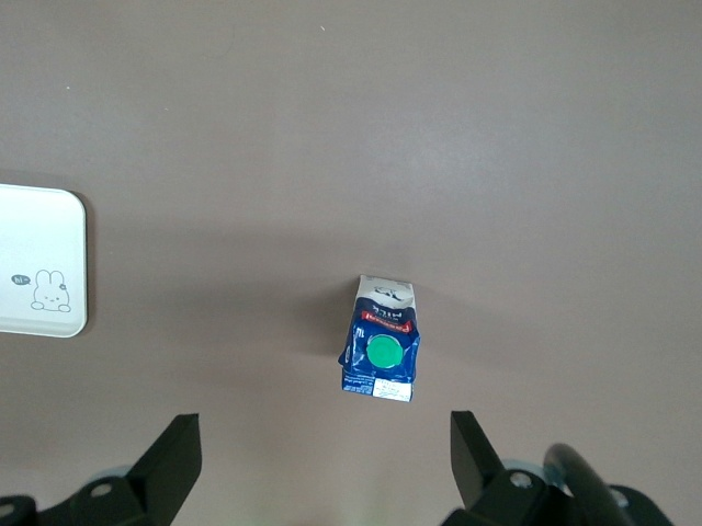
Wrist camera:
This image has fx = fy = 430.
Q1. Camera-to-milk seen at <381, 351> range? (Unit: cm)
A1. From the look of it, the milk seen at <381, 351> is 42 cm from the camera.

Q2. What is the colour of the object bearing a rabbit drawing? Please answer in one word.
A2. White

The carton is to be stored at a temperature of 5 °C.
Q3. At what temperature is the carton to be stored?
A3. 5 °C

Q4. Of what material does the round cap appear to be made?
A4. Plastic

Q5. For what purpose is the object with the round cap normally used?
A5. It is normally used to hold and pour a drink such as milk.

